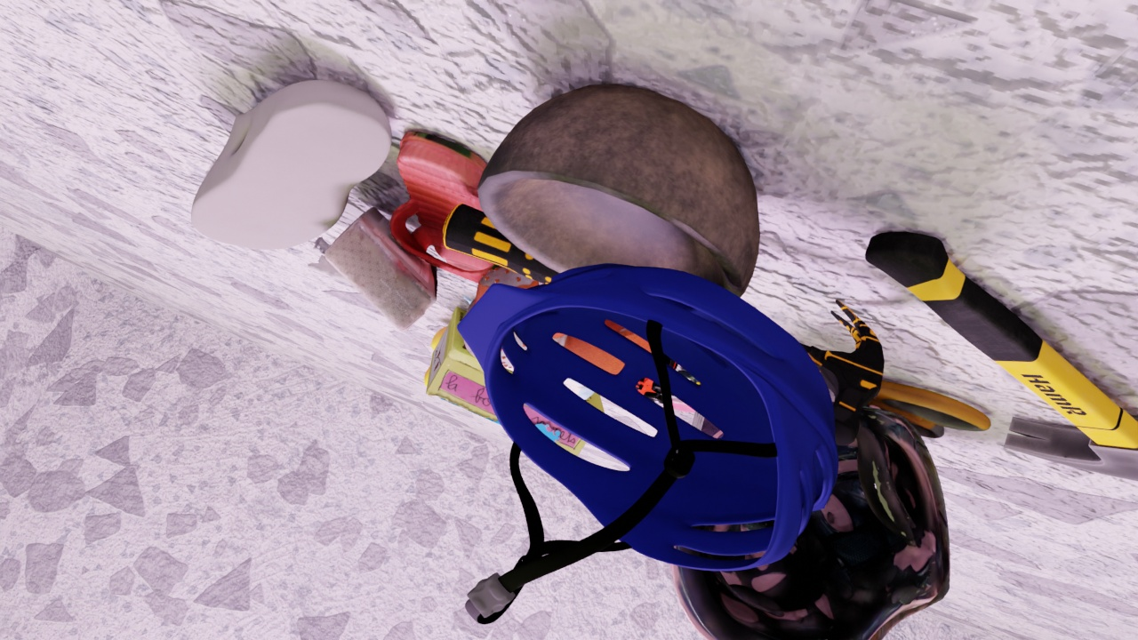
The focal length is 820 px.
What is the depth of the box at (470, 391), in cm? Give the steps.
Endpoints: (432, 345), (586, 443)
Real size ≈ 23.6 cm
Size in pixels = √((586 - 432)² + (443 - 345)²) = 183 px
Distance = focal length × real size / size in pixels = 820 × 23.6 / 183 = 105.7 cm
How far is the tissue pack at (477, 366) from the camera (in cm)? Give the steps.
Endpoints: (481, 286), (602, 407)
Real size ≈ 19.7 cm
Size in pixels = √((602 - 481)² + (407 - 286)²) = 171 px
Distance = focal length × real size / size in pixels = 820 × 19.7 / 171 = 94.5 cm
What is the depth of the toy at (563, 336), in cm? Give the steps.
Endpoints: (459, 325), (661, 344)
Real size ≈ 17.8 cm
Size in pixels = √((661 - 459)² + (344 - 325)²) = 203 px
Distance = focal length × real size / size in pixels = 820 × 17.8 / 203 = 71.9 cm
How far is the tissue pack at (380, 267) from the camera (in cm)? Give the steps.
Endpoints: (345, 229), (426, 309)
Real size ≈ 10.2 cm
Size in pixels = √((426 - 345)² + (309 - 229)²) = 114 px
Distance = focal length × real size / size in pixels = 820 × 10.2 / 114 = 73.4 cm
